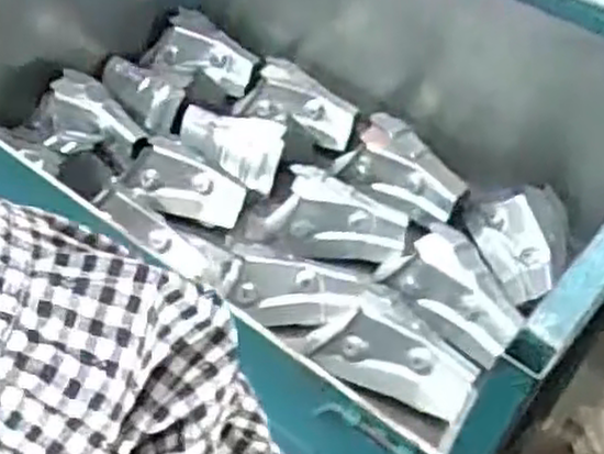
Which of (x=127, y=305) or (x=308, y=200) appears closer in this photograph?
(x=127, y=305)

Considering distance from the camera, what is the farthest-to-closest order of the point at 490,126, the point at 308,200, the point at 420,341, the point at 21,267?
the point at 490,126
the point at 308,200
the point at 420,341
the point at 21,267

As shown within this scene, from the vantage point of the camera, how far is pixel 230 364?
0.284m

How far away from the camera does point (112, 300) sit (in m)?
0.254

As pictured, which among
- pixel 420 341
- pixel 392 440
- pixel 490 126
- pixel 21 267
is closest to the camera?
pixel 21 267

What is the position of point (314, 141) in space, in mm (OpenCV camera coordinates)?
(20, -150, 1444)

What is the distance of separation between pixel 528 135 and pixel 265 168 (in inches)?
20.28

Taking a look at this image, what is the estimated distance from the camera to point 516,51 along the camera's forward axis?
139.3 centimetres

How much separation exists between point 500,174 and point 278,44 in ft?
1.657

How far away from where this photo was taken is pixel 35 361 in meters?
0.234

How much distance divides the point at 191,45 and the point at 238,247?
0.514 m

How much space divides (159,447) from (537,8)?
3.754 ft

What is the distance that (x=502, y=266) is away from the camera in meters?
1.300

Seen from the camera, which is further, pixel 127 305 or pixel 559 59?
pixel 559 59

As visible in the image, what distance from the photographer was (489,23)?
1.370 m

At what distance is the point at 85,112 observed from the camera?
4.417ft

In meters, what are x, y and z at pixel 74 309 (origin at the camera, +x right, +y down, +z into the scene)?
(-0.071, 0.026, 0.248)

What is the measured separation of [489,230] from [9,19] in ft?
2.754

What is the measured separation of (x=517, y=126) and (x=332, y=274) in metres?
0.543

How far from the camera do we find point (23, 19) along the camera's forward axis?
1.283m

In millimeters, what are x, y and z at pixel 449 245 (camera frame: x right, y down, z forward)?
(215, 28, 1225)

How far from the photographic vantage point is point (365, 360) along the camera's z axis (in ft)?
3.629
